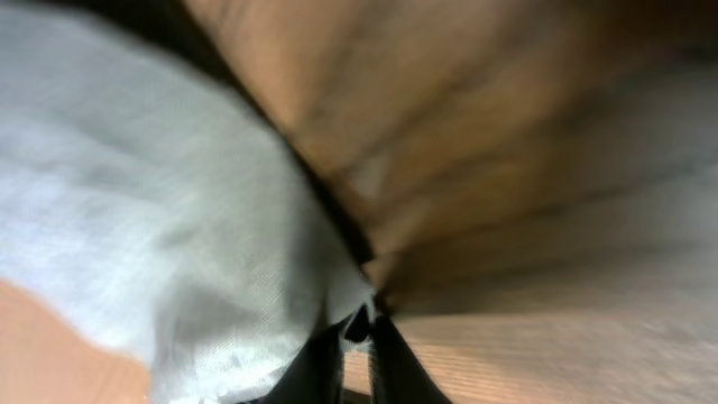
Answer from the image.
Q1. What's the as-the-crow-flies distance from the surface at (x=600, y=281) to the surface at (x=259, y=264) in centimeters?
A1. 7.4 centimetres

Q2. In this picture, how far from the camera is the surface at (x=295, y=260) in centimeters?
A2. 8.6 centimetres

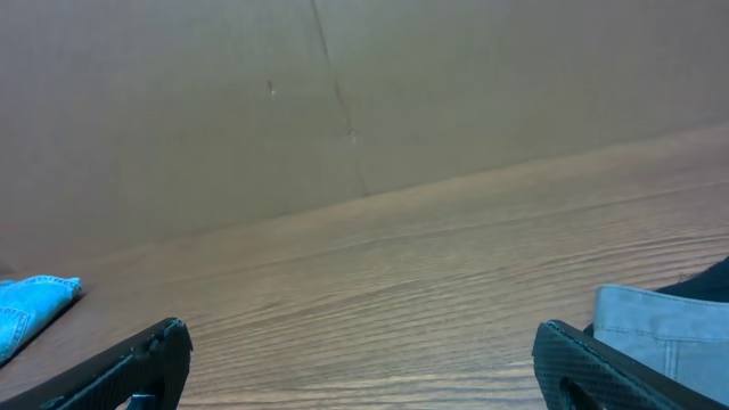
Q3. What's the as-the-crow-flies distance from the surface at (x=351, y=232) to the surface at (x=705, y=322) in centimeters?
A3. 38.8 centimetres

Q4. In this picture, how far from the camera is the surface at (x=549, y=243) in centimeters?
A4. 39.7 centimetres

